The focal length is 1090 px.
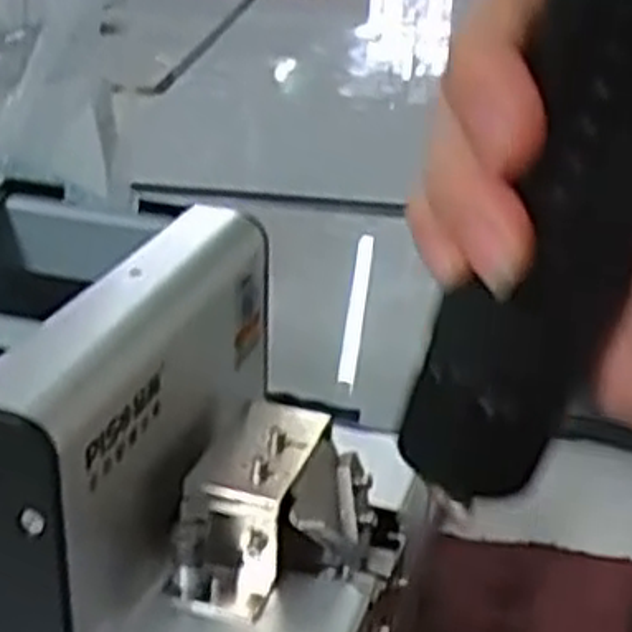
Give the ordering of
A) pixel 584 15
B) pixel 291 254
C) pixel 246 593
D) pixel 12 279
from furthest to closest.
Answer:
pixel 291 254, pixel 12 279, pixel 246 593, pixel 584 15

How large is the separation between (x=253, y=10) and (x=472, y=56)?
131.9 centimetres

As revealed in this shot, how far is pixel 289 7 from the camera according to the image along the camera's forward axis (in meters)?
1.484

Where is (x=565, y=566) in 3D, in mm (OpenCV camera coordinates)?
(92, 93, 396)

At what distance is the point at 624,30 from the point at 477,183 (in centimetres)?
5.7

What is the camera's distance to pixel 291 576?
10.92 inches

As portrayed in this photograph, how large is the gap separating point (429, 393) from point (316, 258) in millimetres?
455

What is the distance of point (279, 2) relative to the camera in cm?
146.4

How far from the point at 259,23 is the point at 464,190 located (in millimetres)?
1334

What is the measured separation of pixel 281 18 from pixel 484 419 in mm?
1344

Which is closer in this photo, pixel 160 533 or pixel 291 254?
pixel 160 533

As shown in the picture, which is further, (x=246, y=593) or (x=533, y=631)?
(x=533, y=631)

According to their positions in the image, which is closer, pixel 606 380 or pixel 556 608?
pixel 606 380

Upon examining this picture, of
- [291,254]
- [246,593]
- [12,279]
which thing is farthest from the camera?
[291,254]

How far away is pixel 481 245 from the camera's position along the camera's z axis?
7.80 inches

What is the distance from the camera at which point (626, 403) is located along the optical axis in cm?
22.6

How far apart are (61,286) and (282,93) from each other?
126.9cm

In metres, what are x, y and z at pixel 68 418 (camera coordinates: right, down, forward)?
(-0.058, 0.024, 0.262)

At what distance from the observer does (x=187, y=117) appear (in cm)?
151.9

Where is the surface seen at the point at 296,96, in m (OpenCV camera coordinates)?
(-0.028, -0.318, 1.595)

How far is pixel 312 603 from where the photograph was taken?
0.274m

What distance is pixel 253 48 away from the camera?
4.937 ft

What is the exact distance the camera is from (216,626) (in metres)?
0.265
